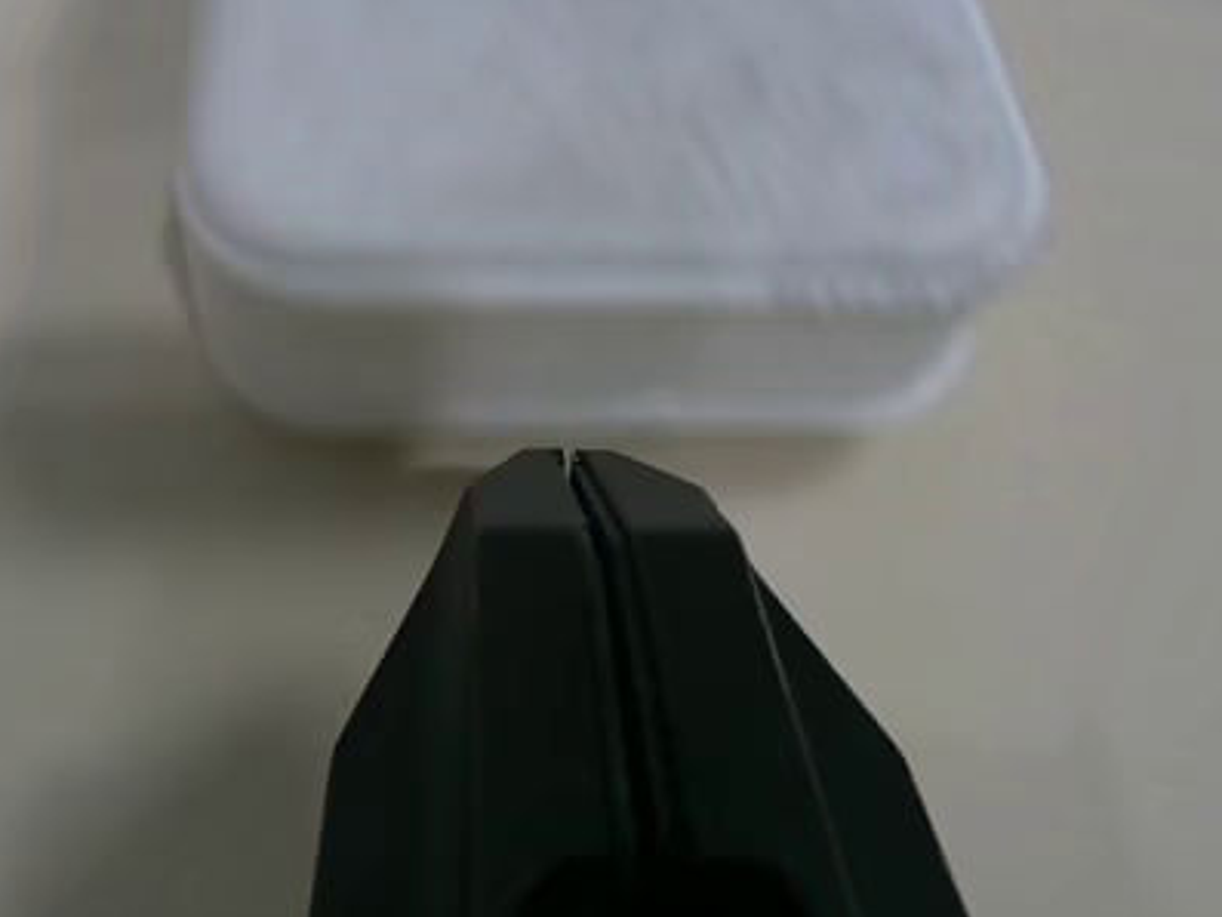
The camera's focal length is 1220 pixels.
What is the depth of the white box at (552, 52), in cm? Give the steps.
Physical size ≈ 7.4 cm
Opposite edges: (201, 52), (995, 52)
Apparent size = 995 − 201 = 794 px
Distance = focal length × physical size ÷ apparent size = 1220 × 7.4 ÷ 794 = 11.4 cm
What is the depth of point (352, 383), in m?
0.11
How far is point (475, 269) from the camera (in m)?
0.10
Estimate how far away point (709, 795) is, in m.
0.06
